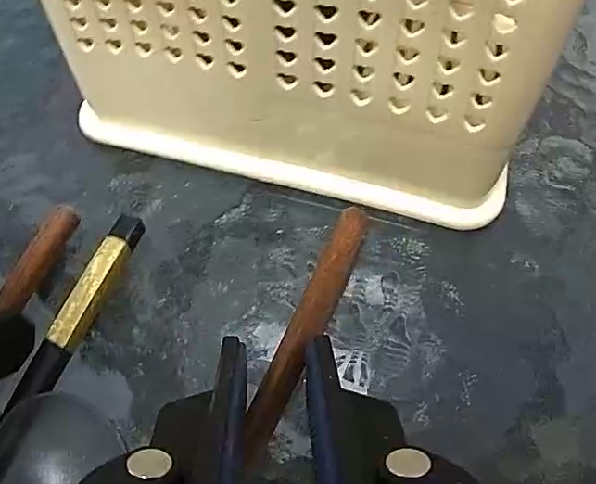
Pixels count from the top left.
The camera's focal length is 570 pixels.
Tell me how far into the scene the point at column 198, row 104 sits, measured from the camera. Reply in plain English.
Close to 5.9 inches.

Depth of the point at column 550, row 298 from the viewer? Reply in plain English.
Its depth is about 5.7 inches.

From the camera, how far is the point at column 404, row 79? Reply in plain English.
4.9 inches.

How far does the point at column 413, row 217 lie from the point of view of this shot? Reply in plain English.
I'd estimate 6.1 inches.

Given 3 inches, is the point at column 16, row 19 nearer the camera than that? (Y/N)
N

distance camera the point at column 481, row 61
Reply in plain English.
4.3 inches.

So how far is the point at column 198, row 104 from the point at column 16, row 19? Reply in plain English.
It comes to 5.1 inches.

